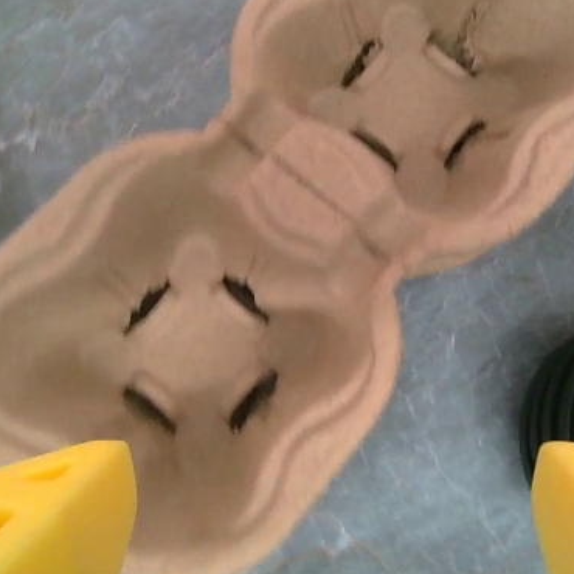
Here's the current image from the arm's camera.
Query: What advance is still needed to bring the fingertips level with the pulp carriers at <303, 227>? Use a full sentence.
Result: Along the tool axis, the pulp carriers at <303, 227> sits beyond the tool tip by 3.3 inches.
